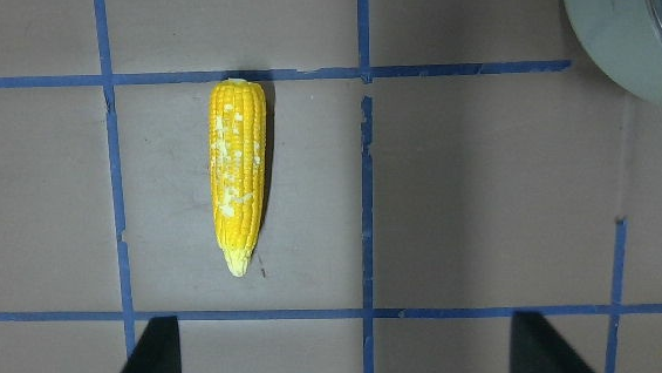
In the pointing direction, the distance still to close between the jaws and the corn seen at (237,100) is 30.3 cm.
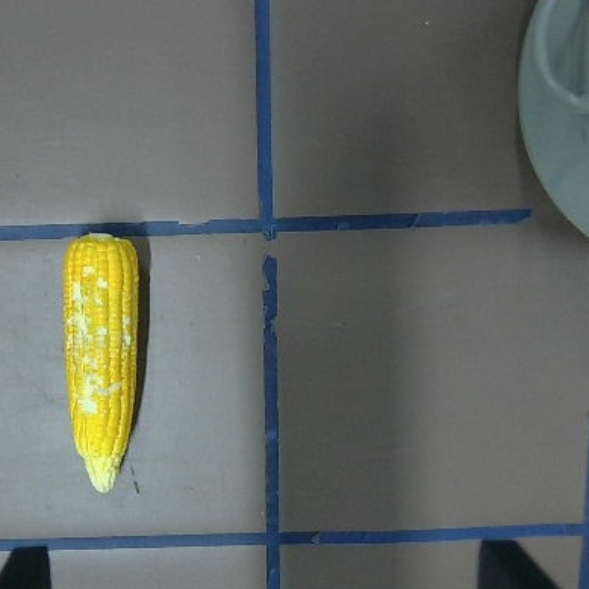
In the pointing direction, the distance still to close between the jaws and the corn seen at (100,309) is 29.7 cm.
